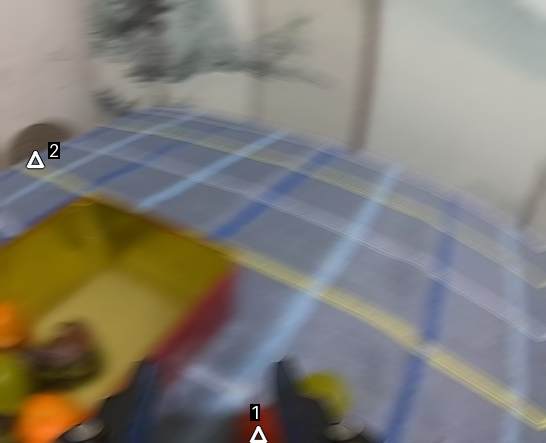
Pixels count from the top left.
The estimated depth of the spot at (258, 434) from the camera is 14.0 cm.
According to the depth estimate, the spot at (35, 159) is 46.9 cm from the camera.
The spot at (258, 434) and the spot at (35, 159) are 57.6 cm apart.
